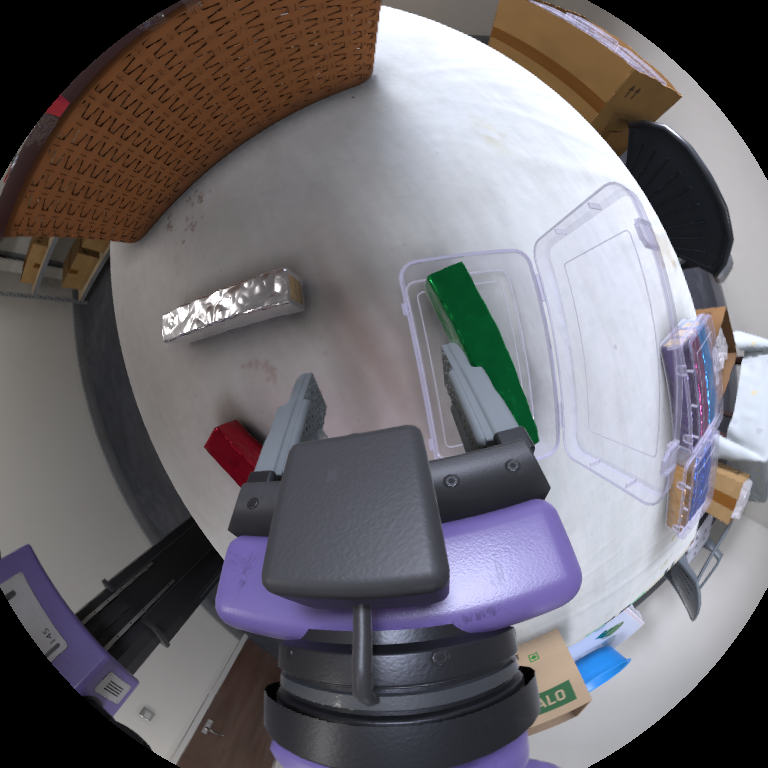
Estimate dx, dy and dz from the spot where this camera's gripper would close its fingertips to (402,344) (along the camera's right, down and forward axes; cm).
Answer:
(1.8, -3.0, 6.3)

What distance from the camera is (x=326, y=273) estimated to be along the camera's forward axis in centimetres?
21.9

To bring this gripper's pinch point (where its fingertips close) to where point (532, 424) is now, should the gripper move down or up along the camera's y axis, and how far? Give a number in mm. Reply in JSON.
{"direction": "down", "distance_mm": 35}

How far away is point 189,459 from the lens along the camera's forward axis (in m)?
0.249

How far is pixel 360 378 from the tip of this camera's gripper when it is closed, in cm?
7.0

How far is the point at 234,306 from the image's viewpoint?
18.8 cm

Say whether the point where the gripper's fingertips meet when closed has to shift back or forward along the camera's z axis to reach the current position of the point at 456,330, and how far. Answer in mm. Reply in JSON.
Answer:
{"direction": "forward", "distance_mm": 21}

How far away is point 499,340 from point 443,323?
49mm

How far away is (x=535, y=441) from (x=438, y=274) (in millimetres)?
149

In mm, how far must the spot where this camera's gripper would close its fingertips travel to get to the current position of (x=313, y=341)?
97

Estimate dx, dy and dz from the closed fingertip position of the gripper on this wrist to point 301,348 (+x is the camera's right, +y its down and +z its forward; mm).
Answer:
(-72, -28, 69)

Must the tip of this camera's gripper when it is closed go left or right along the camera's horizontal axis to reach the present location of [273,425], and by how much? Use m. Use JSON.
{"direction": "left", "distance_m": 0.051}

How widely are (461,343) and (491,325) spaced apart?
0.086 ft

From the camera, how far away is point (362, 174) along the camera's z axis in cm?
20.7

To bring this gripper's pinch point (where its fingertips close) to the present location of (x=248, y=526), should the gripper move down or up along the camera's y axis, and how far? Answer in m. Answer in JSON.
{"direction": "down", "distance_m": 0.046}

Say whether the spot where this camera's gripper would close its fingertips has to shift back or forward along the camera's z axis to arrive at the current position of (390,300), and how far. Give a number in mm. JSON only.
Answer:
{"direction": "forward", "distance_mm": 60}

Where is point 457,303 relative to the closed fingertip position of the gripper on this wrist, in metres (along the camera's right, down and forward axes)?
(0.055, -0.053, 0.017)

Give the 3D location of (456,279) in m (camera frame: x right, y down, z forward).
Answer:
(0.052, -0.075, 0.174)

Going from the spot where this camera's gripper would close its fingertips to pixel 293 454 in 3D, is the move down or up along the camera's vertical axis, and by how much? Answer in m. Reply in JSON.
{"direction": "down", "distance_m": 0.020}

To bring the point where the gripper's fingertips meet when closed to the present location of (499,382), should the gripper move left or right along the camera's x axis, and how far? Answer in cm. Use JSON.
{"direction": "right", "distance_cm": 8.7}
